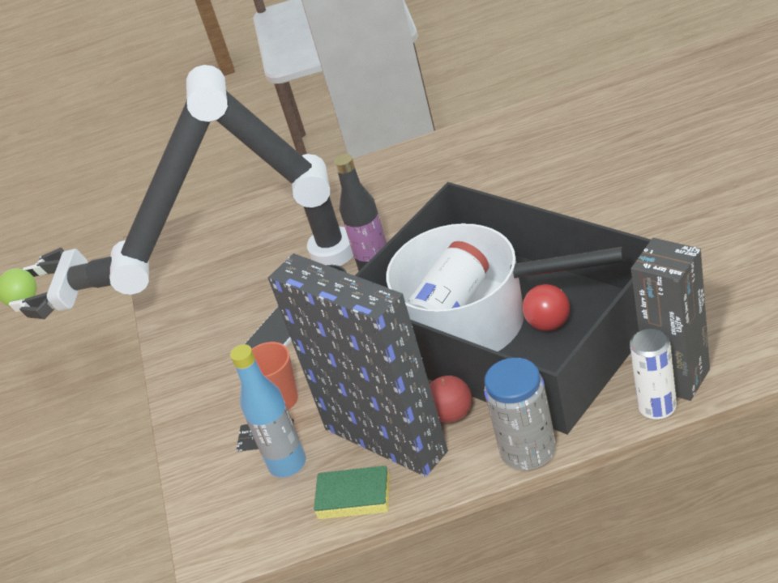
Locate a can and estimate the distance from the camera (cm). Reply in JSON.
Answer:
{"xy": [653, 373], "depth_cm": 170.4}

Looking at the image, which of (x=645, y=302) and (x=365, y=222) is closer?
(x=645, y=302)

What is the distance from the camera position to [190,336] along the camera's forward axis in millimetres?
2127

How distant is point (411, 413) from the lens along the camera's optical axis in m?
1.71

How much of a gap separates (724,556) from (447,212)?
100.8 centimetres

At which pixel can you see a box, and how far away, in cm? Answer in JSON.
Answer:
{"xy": [361, 361], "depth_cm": 168.2}

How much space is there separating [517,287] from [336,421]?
344 millimetres

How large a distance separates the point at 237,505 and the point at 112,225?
7.453 ft

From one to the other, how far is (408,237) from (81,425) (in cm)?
156.7

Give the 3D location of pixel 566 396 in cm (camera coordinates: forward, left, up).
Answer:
(174.7, -24.5, -14.5)

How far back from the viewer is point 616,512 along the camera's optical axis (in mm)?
2711

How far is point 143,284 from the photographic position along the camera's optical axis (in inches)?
80.67

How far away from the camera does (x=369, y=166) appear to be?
7.808 ft

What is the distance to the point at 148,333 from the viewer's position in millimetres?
2158

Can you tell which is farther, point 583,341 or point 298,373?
point 298,373

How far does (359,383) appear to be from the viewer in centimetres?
172.6

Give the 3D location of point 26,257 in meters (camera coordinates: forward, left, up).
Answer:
(3.915, 1.126, 0.107)

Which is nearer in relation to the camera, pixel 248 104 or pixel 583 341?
pixel 583 341

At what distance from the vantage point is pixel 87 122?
175.09 inches
